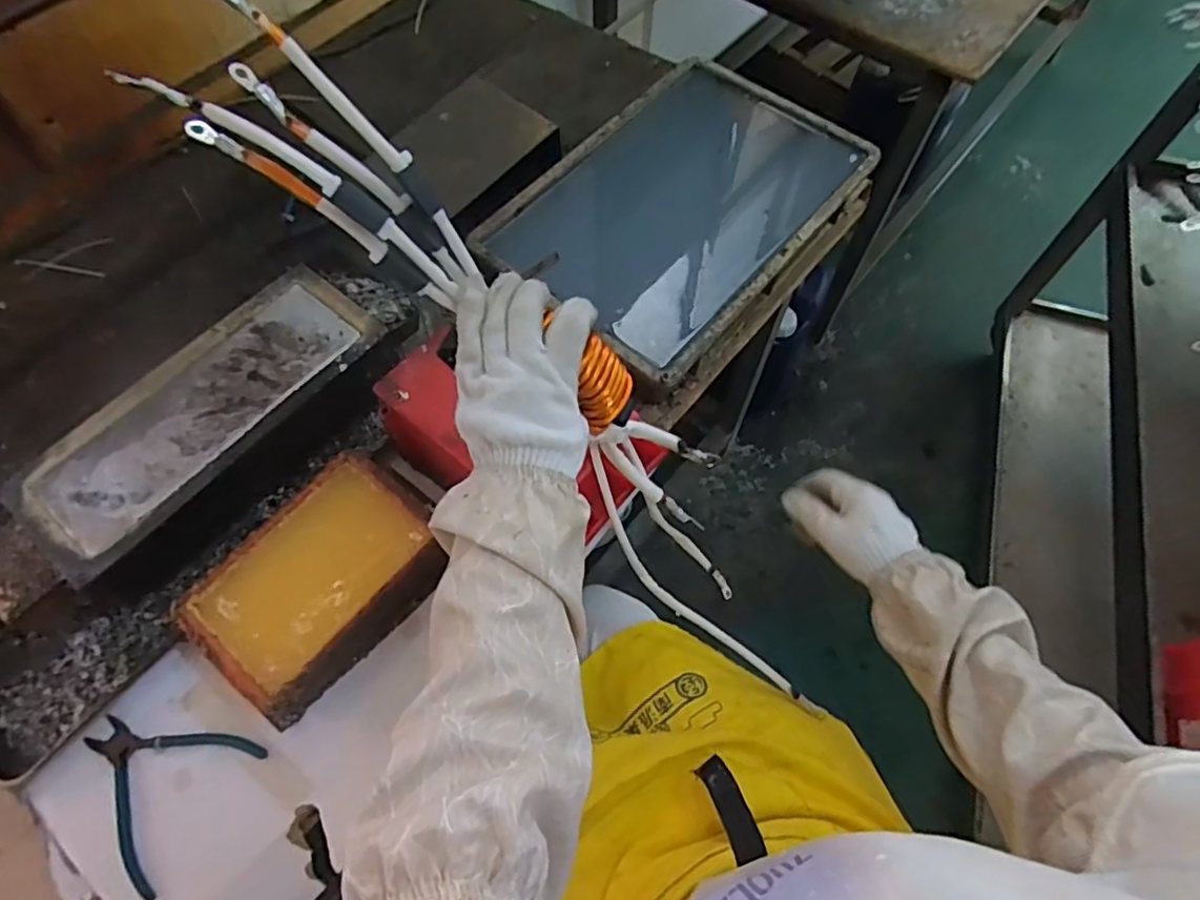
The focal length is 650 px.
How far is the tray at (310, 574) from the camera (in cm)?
58.8
